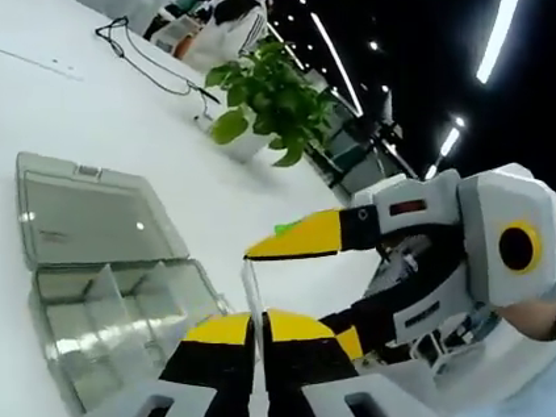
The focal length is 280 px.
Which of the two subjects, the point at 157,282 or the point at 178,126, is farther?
the point at 178,126

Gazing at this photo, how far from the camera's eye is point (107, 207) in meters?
0.229

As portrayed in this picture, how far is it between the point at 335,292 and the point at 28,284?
0.611 m

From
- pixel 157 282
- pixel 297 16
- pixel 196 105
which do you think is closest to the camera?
pixel 157 282

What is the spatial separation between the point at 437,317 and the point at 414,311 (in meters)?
0.020

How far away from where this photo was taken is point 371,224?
0.442 ft

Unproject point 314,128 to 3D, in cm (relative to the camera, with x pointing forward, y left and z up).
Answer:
(66.5, -9.3, 19.8)

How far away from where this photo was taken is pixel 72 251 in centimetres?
16.5

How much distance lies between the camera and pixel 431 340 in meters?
2.011

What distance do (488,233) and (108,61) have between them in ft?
2.300

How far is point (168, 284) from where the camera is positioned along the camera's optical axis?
25.2cm

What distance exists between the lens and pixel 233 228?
18.12 inches

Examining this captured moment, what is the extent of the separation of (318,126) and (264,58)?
0.226 metres

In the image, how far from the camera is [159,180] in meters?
0.374

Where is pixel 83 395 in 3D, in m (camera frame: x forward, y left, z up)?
(0.120, 0.126, -0.131)

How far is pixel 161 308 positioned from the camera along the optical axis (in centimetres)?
23.4

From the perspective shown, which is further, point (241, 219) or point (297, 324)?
point (241, 219)

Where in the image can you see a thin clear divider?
(250, 287)
